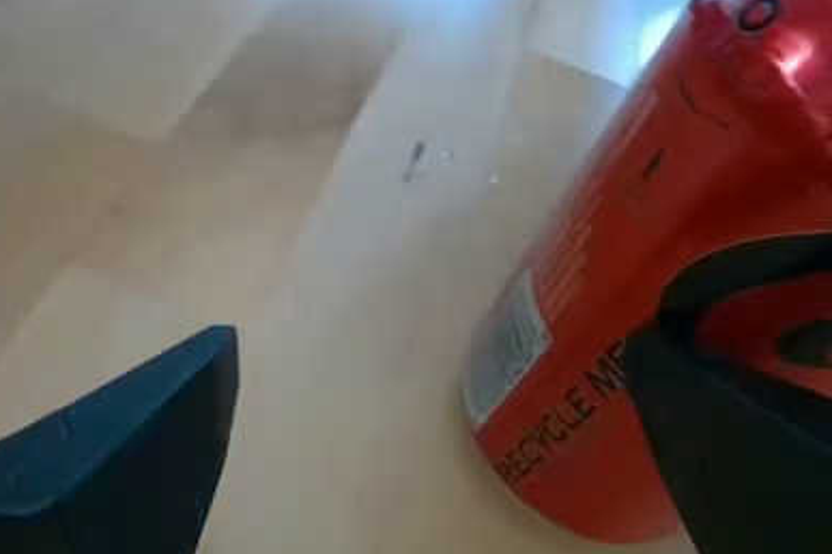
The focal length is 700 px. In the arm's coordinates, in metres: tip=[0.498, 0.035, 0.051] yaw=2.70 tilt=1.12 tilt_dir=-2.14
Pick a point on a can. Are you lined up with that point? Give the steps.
Can: pixel (691, 205)
Where the gripper would land if lowered vertically: (360, 487)
Error right in the image ≈ 0.025 m
Error up in the image ≈ 0.007 m
Image right, in the arm's axes = (cos(yaw), sin(yaw)) = (cos(2.70), sin(2.70)) = (-0.904, 0.427)
Image up, in the arm's axes = (-sin(yaw), cos(yaw)) = (-0.427, -0.904)
Move = error right × image right + error up × image up = 0.025 × (-0.904, 0.427) + 0.007 × (-0.427, -0.904) = (-0.026, 0.004) m
New position = tip + move = (0.498, 0.035) + (-0.026, 0.004) = (0.472, 0.039) m
Distance to move = √((-0.026)² + 0.004²) = 0.026 m
Lined up (within 0.02 m)? 0.026 ≥ 0.02, so no
